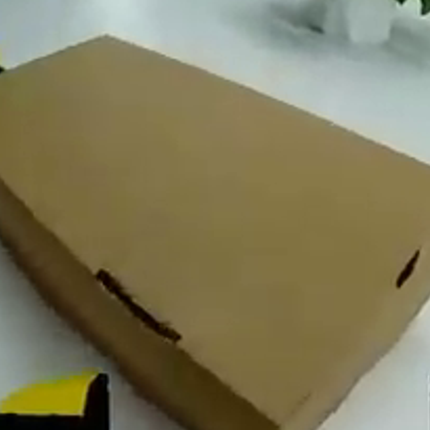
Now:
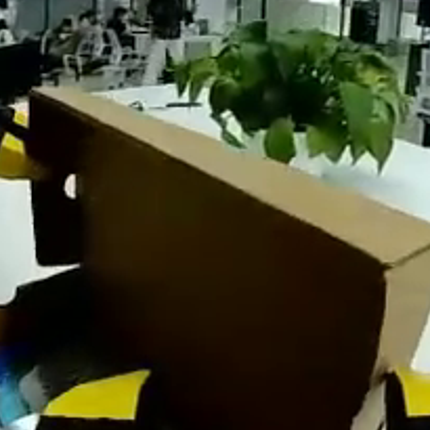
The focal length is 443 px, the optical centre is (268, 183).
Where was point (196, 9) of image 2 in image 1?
out of view
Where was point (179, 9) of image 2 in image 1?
out of view
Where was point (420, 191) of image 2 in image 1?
out of view
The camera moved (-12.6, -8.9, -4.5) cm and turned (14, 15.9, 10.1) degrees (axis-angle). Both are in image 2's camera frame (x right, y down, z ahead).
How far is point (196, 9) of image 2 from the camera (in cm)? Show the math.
Match in image 1: out of view, so can't triangulate
Depth: about 582.5 cm
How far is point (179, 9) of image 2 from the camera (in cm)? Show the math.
Match in image 1: out of view, so can't triangulate
Depth: about 577.8 cm
